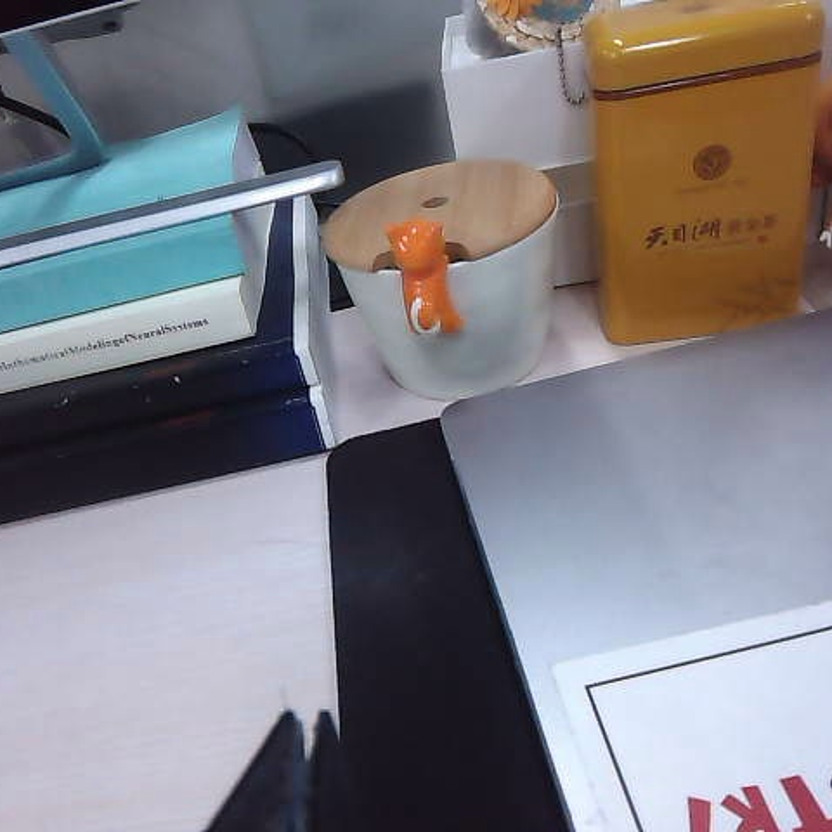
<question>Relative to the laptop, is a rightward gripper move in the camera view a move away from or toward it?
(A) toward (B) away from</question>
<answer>(A)</answer>
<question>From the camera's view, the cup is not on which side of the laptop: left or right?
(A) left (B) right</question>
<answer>(B)</answer>
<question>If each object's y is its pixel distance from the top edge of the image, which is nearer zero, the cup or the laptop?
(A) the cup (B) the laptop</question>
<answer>(A)</answer>
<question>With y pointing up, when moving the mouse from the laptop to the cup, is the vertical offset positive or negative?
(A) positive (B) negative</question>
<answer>(A)</answer>
